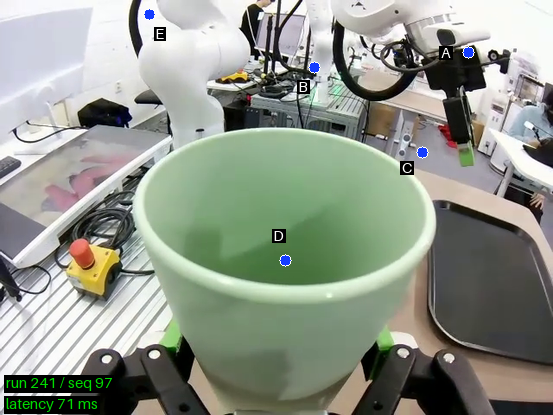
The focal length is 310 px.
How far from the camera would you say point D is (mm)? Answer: 139 millimetres
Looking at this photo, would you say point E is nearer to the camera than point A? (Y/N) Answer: N
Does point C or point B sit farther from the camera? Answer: Point C
